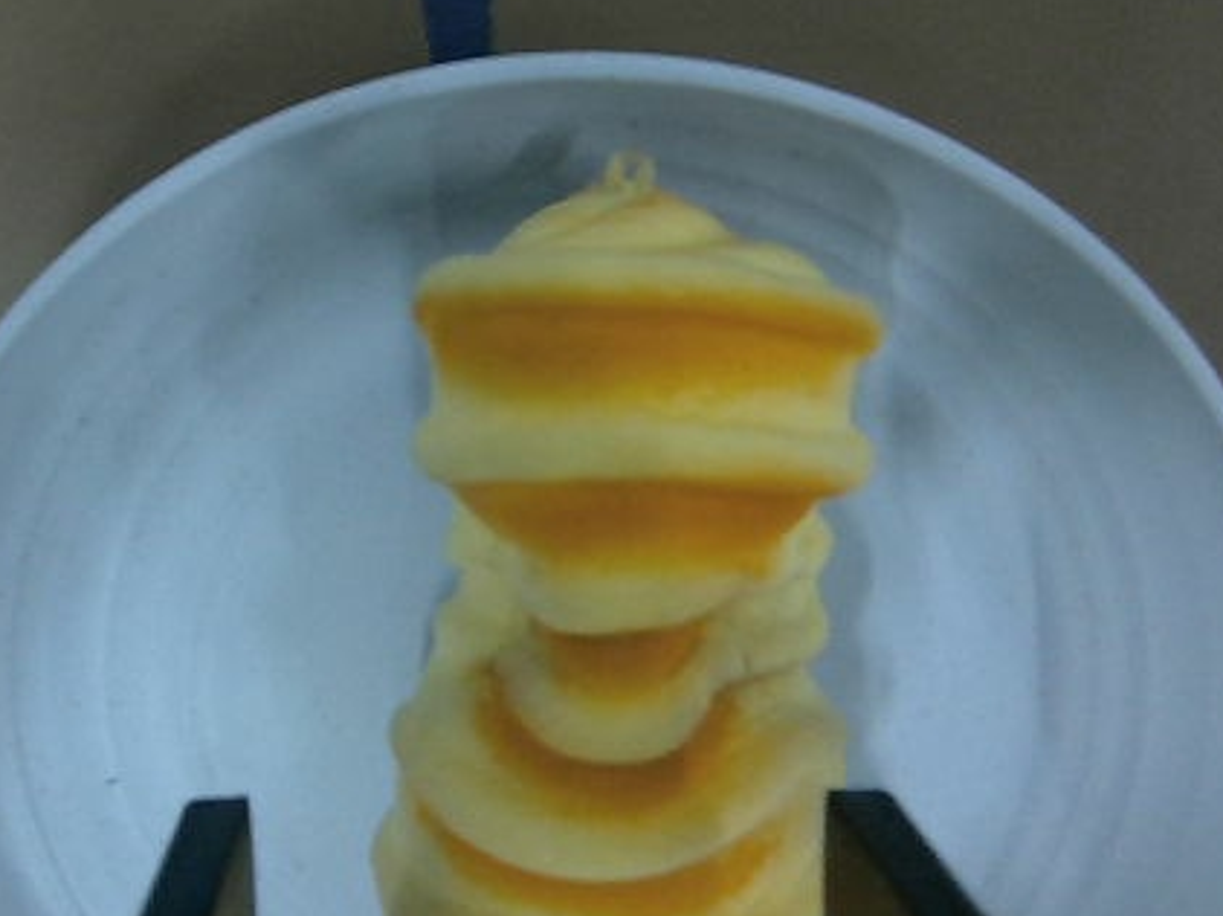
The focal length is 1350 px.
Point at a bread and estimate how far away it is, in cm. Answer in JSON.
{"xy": [650, 546], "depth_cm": 15.6}
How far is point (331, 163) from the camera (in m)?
0.174
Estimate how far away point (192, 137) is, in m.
0.195
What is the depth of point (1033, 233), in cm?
16.6
